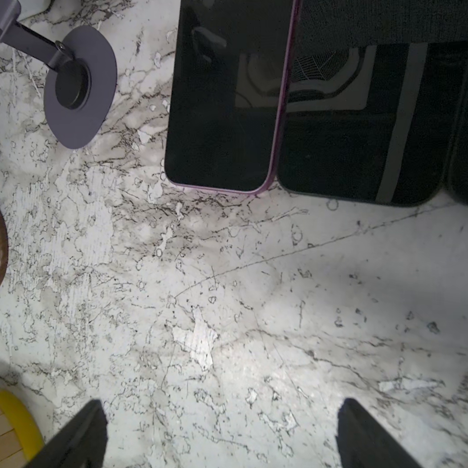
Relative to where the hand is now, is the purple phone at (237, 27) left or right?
Right
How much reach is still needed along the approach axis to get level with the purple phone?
13.0 cm
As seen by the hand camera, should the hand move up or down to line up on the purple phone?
Up
